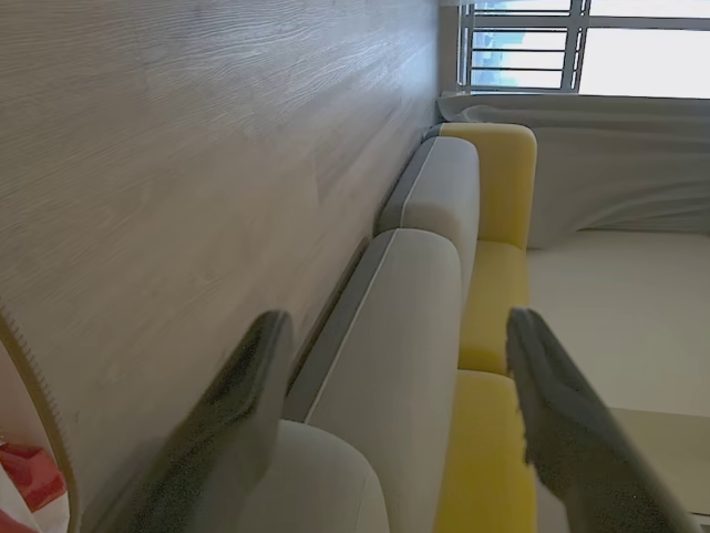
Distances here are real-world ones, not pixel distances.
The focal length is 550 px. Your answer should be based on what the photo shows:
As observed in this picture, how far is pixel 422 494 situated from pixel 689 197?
11.080 ft

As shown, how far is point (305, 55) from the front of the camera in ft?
4.240

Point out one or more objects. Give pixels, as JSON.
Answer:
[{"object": "bright window", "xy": [661, 61]}]

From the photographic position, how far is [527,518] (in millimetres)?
1576

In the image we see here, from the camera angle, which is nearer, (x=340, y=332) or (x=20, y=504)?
(x=20, y=504)

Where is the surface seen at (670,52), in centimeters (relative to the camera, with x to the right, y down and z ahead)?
(213.6, -146.0, 343.3)

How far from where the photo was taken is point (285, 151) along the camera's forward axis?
1.231 meters

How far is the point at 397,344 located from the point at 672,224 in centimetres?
316.4

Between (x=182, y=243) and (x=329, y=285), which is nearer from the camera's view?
(x=182, y=243)

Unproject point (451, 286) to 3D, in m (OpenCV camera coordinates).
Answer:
(0.304, 0.063, 1.702)

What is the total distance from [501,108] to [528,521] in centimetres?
277.5

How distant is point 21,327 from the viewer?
584 mm

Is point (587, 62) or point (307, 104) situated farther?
point (587, 62)

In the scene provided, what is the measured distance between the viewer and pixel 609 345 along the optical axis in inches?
107.98

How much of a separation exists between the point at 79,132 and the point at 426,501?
3.327ft

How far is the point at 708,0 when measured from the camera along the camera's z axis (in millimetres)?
3217

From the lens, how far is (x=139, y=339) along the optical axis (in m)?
0.782

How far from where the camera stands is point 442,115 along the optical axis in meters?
3.605
